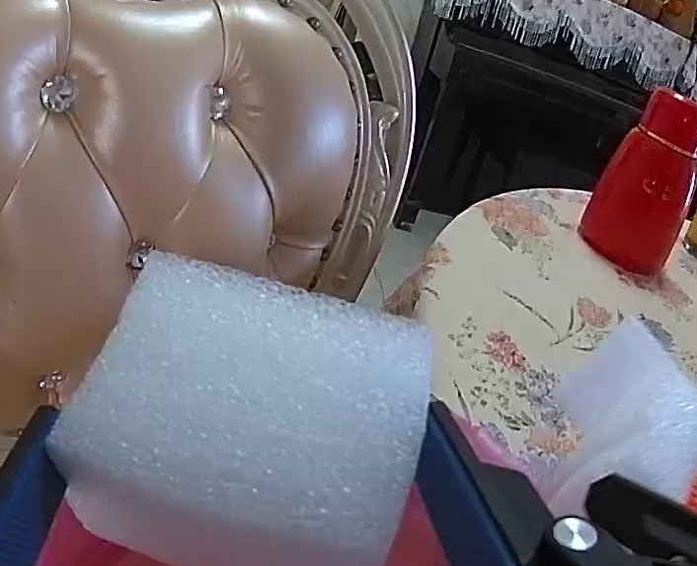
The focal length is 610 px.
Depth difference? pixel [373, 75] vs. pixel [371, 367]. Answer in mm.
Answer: 423 mm
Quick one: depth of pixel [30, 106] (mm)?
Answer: 337 mm
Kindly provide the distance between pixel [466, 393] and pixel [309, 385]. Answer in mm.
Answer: 342 mm
